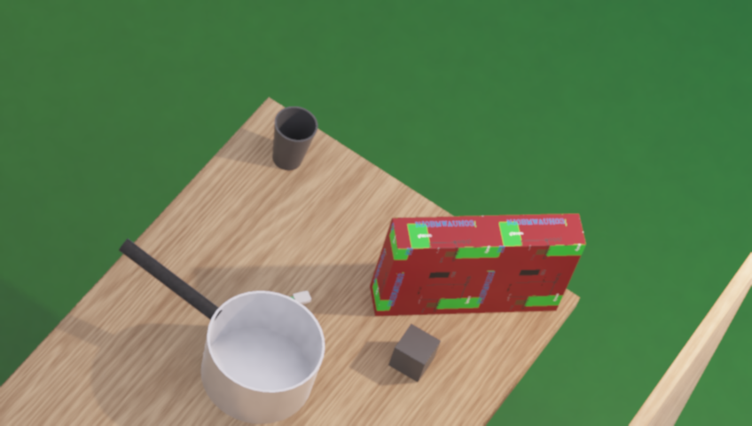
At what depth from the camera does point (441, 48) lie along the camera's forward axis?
493.3 centimetres

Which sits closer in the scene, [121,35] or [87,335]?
[87,335]

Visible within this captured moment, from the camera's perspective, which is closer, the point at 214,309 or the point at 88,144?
the point at 214,309

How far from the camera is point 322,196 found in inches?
154.58

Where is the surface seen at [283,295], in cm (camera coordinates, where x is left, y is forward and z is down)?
(13.5, 369.5, 12.1)

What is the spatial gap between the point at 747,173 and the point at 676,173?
5.67 inches

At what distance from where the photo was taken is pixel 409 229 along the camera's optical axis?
12.115 ft

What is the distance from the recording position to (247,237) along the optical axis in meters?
3.858

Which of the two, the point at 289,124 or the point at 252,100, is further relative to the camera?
the point at 252,100

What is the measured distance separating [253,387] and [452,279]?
0.336m

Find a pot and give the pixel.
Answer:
(250, 347)

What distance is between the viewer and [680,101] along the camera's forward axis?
16.296 ft

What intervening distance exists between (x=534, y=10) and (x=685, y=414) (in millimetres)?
933

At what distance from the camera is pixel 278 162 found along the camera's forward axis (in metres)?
3.931

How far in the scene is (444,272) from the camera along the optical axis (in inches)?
147.29

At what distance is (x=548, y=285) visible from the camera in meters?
3.817

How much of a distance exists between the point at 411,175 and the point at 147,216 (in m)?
0.510

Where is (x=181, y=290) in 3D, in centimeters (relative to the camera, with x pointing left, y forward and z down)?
(28.0, 365.9, 11.2)

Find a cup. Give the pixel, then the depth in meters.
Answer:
[293,137], 3.948 meters
